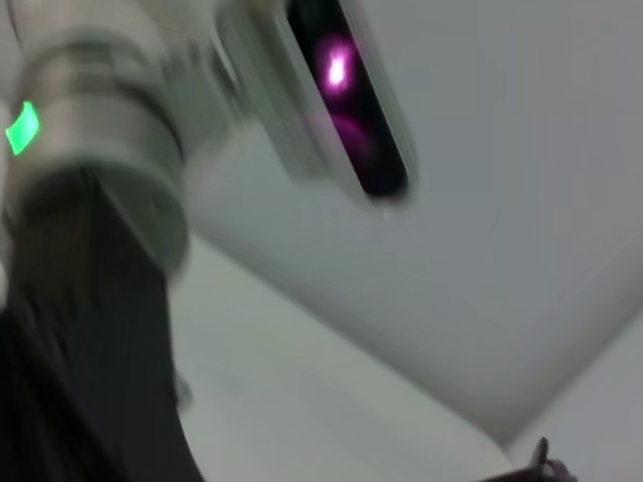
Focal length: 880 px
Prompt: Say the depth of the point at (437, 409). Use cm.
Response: ~83 cm

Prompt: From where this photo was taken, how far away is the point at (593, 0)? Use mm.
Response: ~653 mm

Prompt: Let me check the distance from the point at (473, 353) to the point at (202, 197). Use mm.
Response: ~285 mm

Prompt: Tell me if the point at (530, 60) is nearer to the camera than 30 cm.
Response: nope

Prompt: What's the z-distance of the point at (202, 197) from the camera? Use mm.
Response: ~709 mm

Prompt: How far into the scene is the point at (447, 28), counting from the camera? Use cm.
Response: ~65 cm

